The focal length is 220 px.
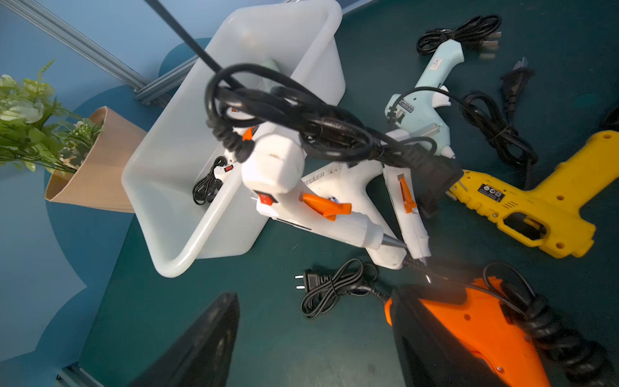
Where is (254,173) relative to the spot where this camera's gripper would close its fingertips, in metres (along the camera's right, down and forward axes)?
(-0.031, -0.056, 0.025)

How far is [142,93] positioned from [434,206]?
0.824 metres

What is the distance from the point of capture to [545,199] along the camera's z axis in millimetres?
196

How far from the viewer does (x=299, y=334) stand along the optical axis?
0.914 feet

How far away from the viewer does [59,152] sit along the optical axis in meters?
0.405

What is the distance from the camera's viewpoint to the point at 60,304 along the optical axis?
51.1 cm

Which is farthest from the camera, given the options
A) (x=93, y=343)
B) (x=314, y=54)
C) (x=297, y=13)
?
(x=93, y=343)

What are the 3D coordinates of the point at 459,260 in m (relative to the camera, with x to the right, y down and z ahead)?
(0.159, 0.077, 0.229)

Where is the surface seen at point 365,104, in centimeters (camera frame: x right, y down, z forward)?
(9.3, -12.2, 36.0)

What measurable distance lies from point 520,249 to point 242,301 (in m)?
0.351

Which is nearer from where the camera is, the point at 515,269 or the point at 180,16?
the point at 515,269

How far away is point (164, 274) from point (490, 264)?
34.7cm

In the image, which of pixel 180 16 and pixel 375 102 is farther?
pixel 180 16

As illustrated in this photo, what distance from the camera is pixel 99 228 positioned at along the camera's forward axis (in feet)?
1.859

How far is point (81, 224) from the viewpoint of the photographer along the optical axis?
1.782 ft

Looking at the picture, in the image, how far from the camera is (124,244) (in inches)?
22.83

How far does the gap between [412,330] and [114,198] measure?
0.566 m

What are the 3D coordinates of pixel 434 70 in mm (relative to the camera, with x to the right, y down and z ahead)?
(164, -138, 285)

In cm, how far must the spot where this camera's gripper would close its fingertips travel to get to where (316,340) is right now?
21.6

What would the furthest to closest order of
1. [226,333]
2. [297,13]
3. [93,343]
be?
1. [93,343]
2. [297,13]
3. [226,333]

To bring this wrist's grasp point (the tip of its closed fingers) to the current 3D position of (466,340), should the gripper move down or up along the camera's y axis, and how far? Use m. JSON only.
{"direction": "down", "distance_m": 0.078}

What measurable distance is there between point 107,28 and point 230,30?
1.236 ft

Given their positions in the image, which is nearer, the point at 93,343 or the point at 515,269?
the point at 515,269

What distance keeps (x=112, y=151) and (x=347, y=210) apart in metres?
0.480

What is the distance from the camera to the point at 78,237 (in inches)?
21.15

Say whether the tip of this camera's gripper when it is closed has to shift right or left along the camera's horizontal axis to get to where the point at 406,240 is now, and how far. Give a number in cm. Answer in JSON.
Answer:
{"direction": "right", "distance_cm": 10.8}

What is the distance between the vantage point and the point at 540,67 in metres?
0.258
